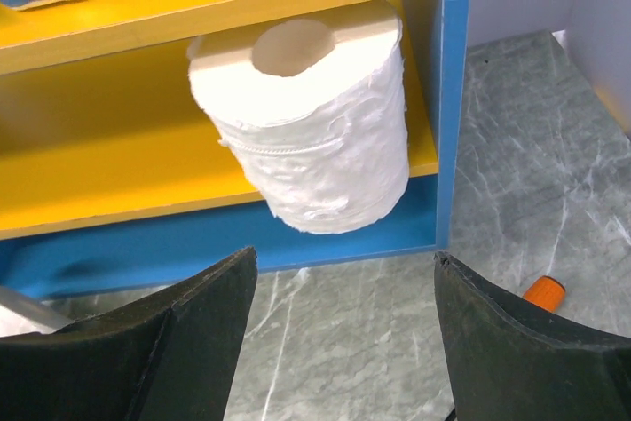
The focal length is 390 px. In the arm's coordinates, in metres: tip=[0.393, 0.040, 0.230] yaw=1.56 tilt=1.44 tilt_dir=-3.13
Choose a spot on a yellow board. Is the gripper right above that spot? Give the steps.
Yellow board: at (53, 35)
Going straight down, the gripper lands at: (399, 367)
Offset right in the picture ~ -0.116 m
Offset up in the picture ~ 0.088 m
Picture right, in the arm's axes = (cos(yaw), sin(yaw)) = (cos(1.56), sin(1.56)) = (0.011, 1.000)
Picture up, in the arm's axes = (-sin(yaw), cos(yaw)) = (-1.000, 0.011)
Move = offset right * picture right + offset up * picture up = -0.116 * (0.011, 1.000) + 0.088 * (-1.000, 0.011) = (-0.089, -0.115) m
Goal = tip + move = (0.393, 0.040) + (-0.089, -0.115) = (0.304, -0.075) m
Length of the move = sqrt((-0.089)**2 + (-0.115)**2) = 0.145 m
Lined up (within 0.02 m)? 0.145 >= 0.02, so no
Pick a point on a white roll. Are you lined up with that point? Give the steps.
White roll: at (296, 79)
Going straight down, the gripper lands at: (399, 367)
Offset right in the picture ~ -0.016 m
Offset up in the picture ~ 0.076 m
Picture right, in the arm's axes = (cos(yaw), sin(yaw)) = (cos(1.56), sin(1.56)) = (0.011, 1.000)
Picture up, in the arm's axes = (-sin(yaw), cos(yaw)) = (-1.000, 0.011)
Move = offset right * picture right + offset up * picture up = -0.016 * (0.011, 1.000) + 0.076 * (-1.000, 0.011) = (-0.076, -0.015) m
Goal = tip + move = (0.393, 0.040) + (-0.076, -0.015) = (0.317, 0.025) m
Length of the move = sqrt((-0.076)**2 + (-0.015)**2) = 0.077 m
Lined up (within 0.02 m)? 0.077 >= 0.02, so no
